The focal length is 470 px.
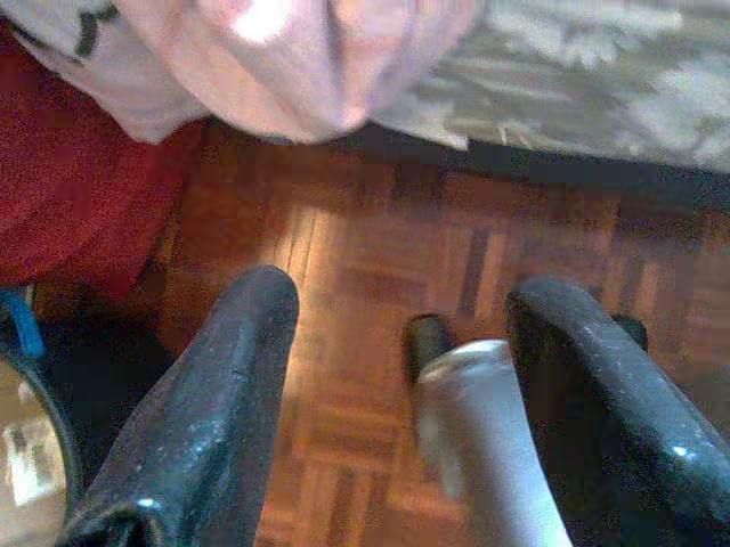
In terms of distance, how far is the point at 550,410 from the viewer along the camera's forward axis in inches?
3.12

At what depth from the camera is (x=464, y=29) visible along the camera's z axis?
291 mm

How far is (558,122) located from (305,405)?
51.4 centimetres

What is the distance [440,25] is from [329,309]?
0.459 meters

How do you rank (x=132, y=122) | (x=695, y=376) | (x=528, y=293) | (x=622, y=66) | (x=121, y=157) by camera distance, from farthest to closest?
(x=695, y=376) → (x=121, y=157) → (x=132, y=122) → (x=622, y=66) → (x=528, y=293)

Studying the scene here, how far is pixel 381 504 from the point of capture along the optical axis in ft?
2.242

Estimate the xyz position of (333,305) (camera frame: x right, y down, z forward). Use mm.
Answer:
(-45, 48, 682)

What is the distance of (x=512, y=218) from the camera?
646mm

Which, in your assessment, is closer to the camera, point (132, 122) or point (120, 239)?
point (132, 122)

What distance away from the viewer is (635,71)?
305 millimetres

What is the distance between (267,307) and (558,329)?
50mm

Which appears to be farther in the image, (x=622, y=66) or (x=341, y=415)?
(x=341, y=415)

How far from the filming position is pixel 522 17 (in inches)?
10.85

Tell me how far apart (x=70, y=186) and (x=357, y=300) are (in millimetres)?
381

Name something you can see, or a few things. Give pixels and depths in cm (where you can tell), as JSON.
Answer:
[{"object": "parquet floor", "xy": [376, 241], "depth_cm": 66.9}, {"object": "pink blanket", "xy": [285, 57]}]

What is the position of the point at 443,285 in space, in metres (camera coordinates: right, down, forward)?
(0.113, 0.017, 0.660)

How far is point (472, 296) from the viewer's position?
2.153 feet

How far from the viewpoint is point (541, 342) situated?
0.272 ft
